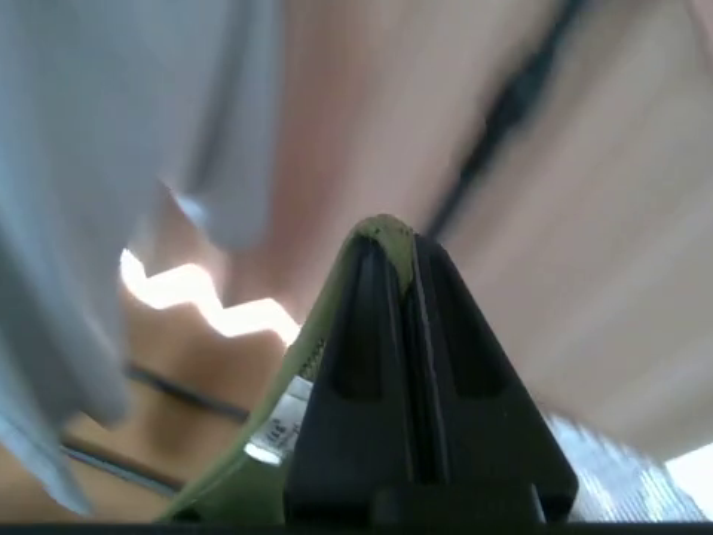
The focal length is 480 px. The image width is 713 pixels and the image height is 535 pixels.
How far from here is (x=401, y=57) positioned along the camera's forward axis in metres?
0.57

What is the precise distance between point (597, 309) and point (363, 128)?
478 mm

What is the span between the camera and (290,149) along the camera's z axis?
2.245ft

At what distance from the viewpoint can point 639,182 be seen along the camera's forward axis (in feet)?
2.00

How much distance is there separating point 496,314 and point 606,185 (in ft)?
0.92

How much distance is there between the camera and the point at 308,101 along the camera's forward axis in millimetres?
630

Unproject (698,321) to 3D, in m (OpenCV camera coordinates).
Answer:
(0.548, 0.087, 0.752)

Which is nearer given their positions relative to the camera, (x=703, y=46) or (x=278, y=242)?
(x=703, y=46)

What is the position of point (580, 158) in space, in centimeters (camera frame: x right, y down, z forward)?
(28.4, -13.9, 60.2)

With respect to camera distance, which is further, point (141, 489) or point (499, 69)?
point (141, 489)

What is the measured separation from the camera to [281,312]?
35.96 inches

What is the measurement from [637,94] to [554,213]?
179 millimetres

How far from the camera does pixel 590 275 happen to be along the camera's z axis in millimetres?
726

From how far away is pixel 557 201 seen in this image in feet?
2.12

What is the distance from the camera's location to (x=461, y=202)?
0.68 metres

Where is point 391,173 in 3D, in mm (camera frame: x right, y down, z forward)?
(50, -133, 678)

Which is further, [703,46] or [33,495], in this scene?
[33,495]

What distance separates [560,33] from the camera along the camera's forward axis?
518 mm

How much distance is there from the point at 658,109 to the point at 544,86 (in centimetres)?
13.4

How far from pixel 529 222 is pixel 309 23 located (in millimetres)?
391

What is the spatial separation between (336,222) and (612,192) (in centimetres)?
39.1
